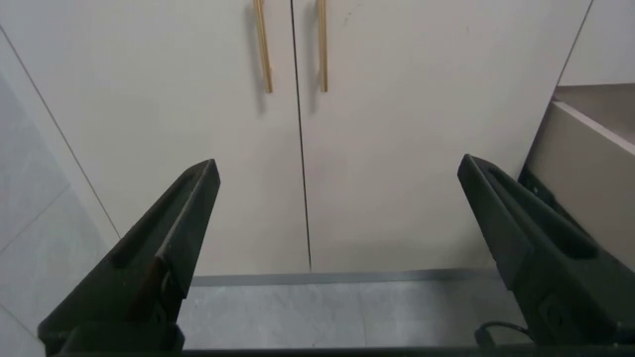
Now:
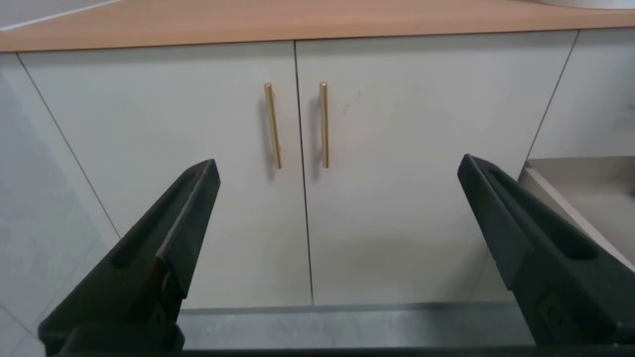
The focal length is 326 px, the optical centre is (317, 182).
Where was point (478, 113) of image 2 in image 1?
[500, 26]
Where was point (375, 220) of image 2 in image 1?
[380, 167]
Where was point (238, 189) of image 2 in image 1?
[225, 126]
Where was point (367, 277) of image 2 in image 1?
[371, 239]
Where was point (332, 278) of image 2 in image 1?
[332, 240]
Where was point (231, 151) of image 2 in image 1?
[215, 75]
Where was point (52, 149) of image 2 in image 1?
[7, 72]
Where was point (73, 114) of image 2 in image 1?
[29, 24]
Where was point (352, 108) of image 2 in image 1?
[354, 18]
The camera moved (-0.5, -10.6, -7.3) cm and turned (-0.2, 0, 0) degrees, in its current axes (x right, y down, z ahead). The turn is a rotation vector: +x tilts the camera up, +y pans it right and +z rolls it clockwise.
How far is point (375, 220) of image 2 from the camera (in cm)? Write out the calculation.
Same point in image 1: (380, 167)
Lens distortion: small
Without the rotation = (380, 167) rotated by (0.2, 0, 0) degrees = (380, 166)
Shift in y = 166 - 220 = -54 px
Pixels from centre = 166 - 182 = -16 px
Depth = (focal length * move down - pixels from centre * move ahead) / shift = (326 * (-10.6) - (-16) * (-7.3)) / (-54) = (-3455.6 - 116.8) / (-54) = -3572.4 / (-54) = 66.2 cm
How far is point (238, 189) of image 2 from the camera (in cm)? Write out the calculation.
Same point in image 1: (225, 126)
Lens distortion: small
Without the rotation = (225, 126) rotated by (0.2, 0, 0) degrees = (225, 125)
Shift in y = 125 - 189 = -64 px
Pixels from centre = 125 - 182 = -57 px
Depth = (focal length * move down - pixels from centre * move ahead) / shift = (326 * (-10.6) - (-57) * (-7.3)) / (-64) = (-3455.6 - 416.1) / (-64) = -3871.7 / (-64) = 60.5 cm
